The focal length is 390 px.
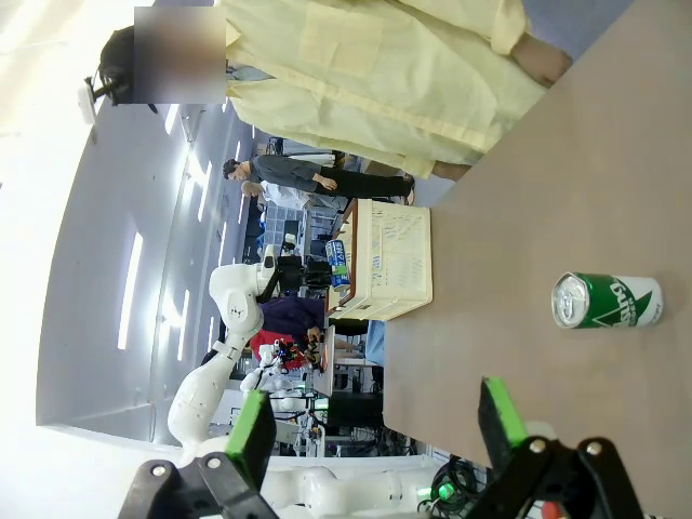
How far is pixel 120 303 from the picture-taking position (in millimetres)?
2820

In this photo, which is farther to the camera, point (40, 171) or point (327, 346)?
point (327, 346)

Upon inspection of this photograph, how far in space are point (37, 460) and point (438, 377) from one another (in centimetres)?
206.1

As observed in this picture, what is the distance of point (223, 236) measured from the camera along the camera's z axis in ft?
19.016

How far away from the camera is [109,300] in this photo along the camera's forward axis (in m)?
2.608

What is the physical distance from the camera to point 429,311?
1027 millimetres

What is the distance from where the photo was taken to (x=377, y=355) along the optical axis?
1645 millimetres

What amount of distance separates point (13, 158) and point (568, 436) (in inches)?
115.12

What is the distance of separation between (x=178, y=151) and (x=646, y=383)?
4407mm

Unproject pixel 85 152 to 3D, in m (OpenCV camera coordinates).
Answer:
(-1.554, -0.732, 2.022)

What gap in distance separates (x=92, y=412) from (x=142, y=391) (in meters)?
1.040

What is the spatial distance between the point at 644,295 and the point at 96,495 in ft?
7.416

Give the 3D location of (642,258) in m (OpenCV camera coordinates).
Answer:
(0.355, -0.014, 0.359)

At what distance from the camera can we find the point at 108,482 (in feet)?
5.105

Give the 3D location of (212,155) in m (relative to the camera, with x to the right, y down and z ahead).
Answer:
(-1.693, -1.580, 5.037)

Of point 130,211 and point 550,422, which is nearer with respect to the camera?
point 550,422

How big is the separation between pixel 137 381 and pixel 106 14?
316.9 centimetres

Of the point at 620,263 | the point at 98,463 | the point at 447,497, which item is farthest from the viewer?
the point at 98,463

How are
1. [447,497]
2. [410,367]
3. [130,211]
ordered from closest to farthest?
[447,497], [410,367], [130,211]

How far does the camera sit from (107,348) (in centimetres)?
257.8

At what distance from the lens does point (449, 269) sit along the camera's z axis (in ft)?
3.003

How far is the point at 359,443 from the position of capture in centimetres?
325.5
